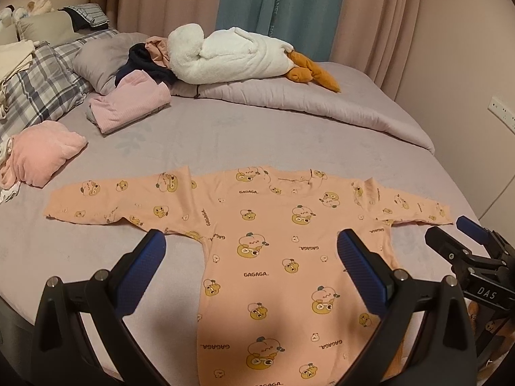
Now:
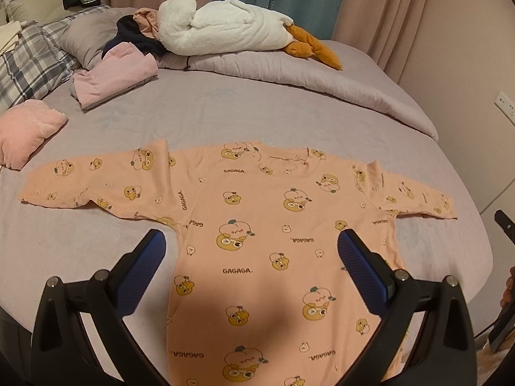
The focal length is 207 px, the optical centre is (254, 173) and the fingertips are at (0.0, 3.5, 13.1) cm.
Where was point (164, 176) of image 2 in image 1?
[189, 198]
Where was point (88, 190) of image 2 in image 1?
[118, 208]
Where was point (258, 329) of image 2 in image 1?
[275, 322]
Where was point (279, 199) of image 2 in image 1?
[288, 215]
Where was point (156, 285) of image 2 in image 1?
[186, 289]
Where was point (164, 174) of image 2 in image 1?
[189, 196]
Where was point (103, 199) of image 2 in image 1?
[134, 217]
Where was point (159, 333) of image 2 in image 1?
[190, 329]
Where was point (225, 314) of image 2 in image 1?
[247, 310]
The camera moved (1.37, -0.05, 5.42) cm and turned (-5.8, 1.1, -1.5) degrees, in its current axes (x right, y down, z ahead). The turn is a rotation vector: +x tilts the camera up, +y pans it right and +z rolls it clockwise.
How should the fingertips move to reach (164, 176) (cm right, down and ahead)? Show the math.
In image 1: (189, 198)
Lens distortion: too large to triangulate
Estimated depth: about 27.8 cm
Right of the camera: about -12.9 cm
Down from the camera: about 0.5 cm
From the fingertips = (right, down, depth) - fingertips = (-12.9, 0.5, 27.8) - (0.0, 3.5, 13.1) = (-12.9, -3.0, 14.7) cm
Would the fingertips close on that exact spot? no
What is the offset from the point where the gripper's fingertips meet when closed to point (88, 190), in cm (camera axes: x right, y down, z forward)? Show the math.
In image 1: (118, 208)
Lens distortion: too large to triangulate
Estimated depth: about 23.2 cm
Right of the camera: about -24.5 cm
Down from the camera: about 2.5 cm
From the fingertips = (right, down, depth) - fingertips = (-24.5, 2.5, 23.2) - (0.0, 3.5, 13.1) = (-24.5, -1.0, 10.1) cm
Would the fingertips close on that exact spot? no
